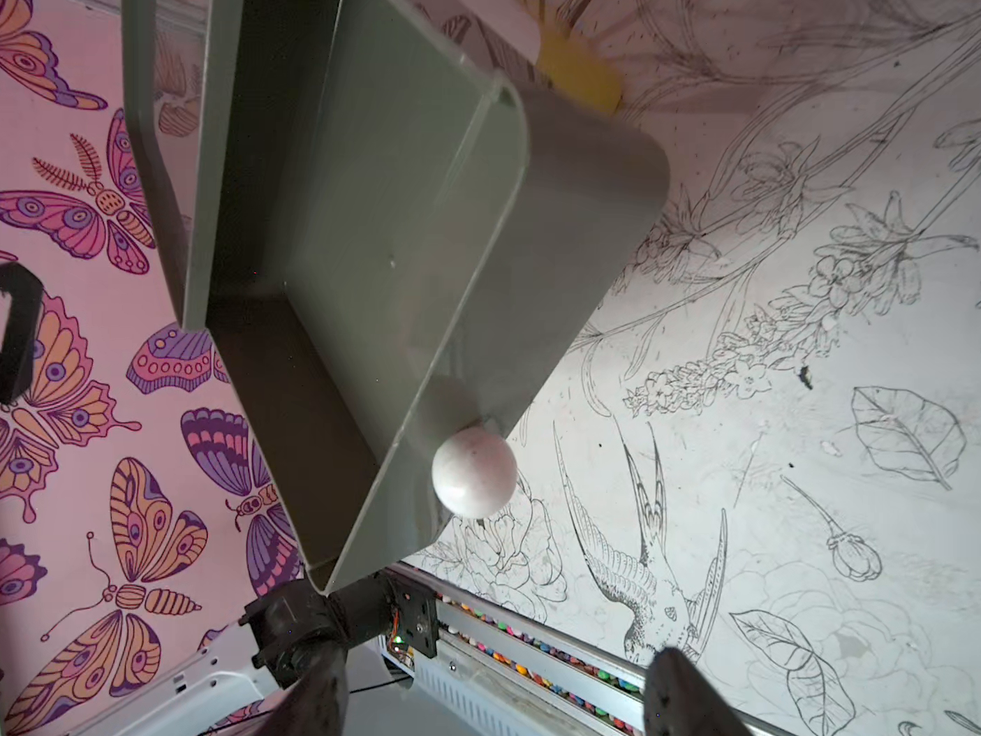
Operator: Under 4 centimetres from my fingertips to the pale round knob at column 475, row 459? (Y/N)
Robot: N
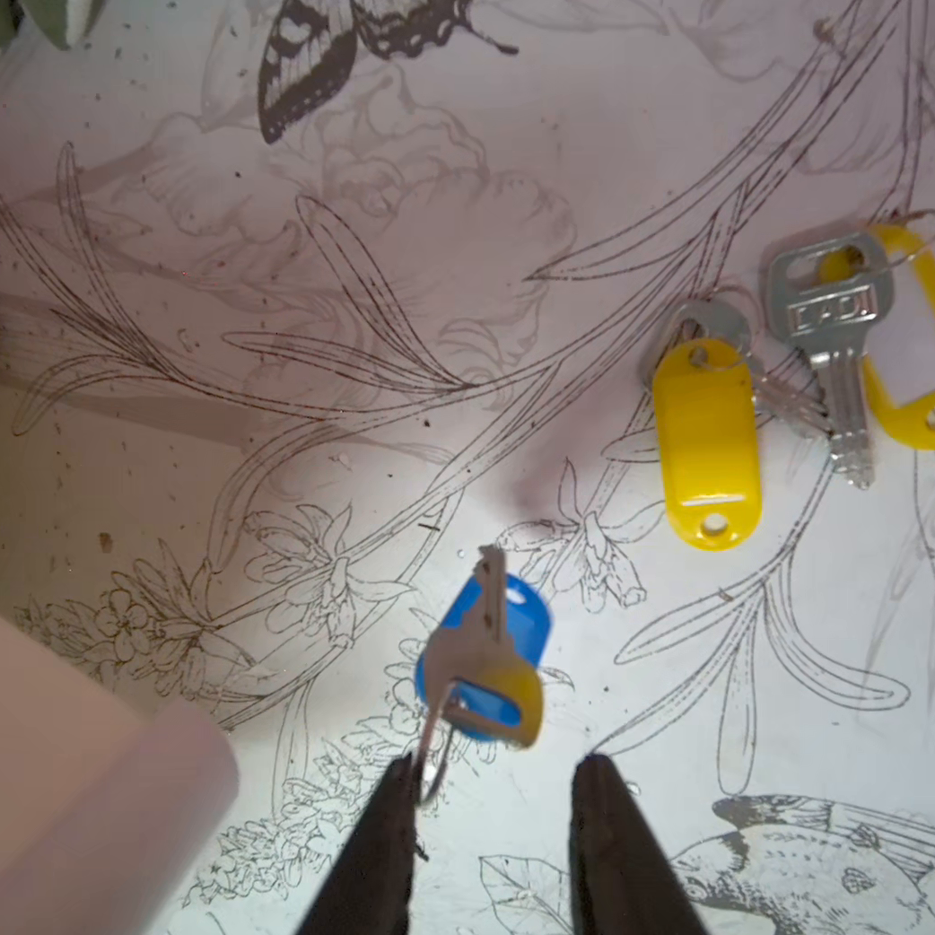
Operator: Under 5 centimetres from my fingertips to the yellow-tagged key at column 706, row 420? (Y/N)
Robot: N
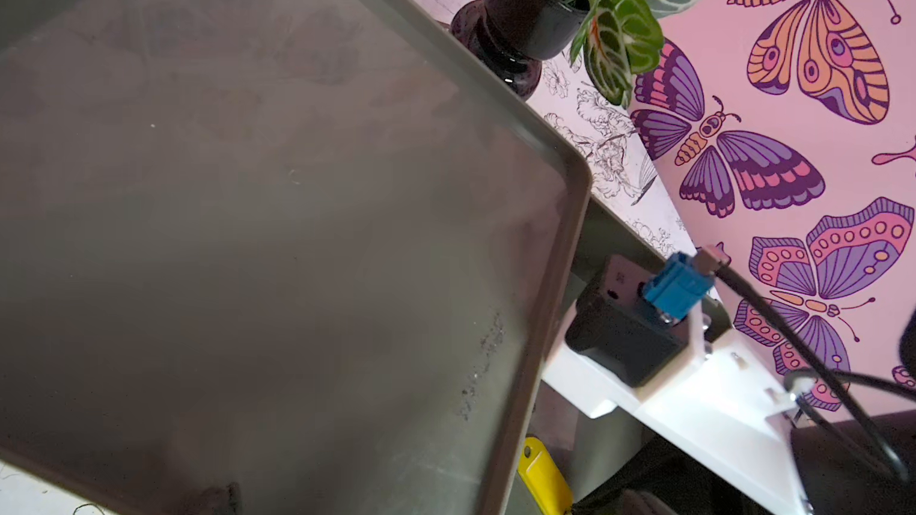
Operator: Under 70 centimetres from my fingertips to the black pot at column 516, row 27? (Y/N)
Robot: Y
